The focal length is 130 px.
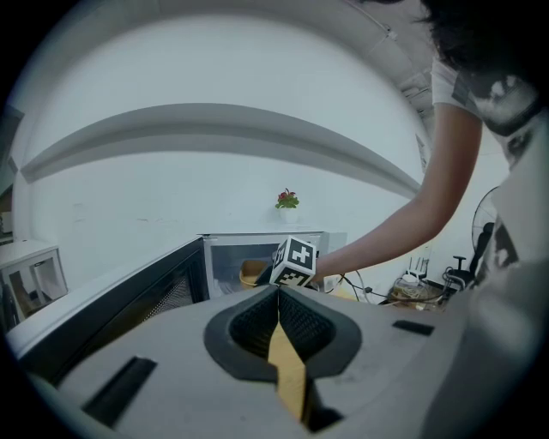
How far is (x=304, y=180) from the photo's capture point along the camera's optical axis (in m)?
0.717

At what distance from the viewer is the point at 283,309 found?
9.5 centimetres

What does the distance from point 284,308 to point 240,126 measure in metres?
0.765

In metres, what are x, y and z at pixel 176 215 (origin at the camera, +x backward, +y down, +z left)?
(-0.540, -0.021, 0.484)

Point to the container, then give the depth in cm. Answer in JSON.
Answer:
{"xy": [251, 273], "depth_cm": 49.2}

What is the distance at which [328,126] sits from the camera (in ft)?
1.835

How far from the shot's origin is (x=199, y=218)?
0.573m

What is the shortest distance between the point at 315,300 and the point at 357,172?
3.445 ft

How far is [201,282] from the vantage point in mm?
249

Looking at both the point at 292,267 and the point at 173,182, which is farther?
the point at 173,182

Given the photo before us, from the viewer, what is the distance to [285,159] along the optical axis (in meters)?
0.676

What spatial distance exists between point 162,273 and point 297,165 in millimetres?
736

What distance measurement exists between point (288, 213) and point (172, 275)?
480 millimetres

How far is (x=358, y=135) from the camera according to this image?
0.631 meters

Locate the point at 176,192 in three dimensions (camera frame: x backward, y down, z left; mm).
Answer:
(-532, -134, 483)

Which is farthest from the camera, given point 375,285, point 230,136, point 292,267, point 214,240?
point 375,285

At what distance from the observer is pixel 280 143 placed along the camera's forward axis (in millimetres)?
661

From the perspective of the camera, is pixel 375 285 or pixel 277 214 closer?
pixel 277 214
